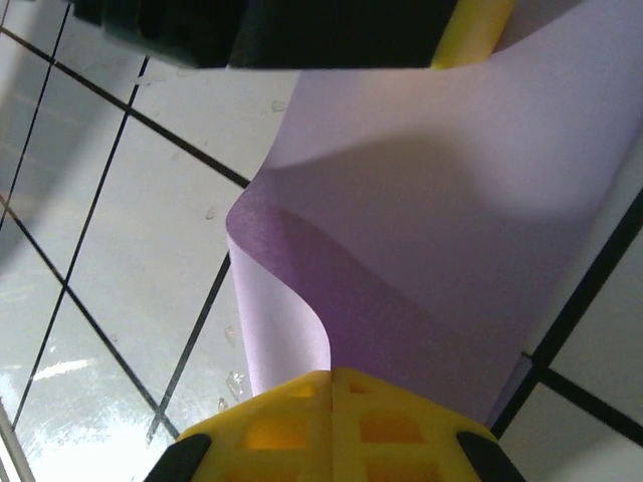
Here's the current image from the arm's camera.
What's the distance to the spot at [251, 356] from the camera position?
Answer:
136 millimeters.
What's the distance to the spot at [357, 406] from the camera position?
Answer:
72 millimeters.
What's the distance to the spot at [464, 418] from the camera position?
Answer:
67 millimeters.
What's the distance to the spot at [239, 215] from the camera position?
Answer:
145 millimeters.
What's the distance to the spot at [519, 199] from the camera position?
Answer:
96 millimeters.
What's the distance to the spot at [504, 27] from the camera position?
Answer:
98 millimeters.
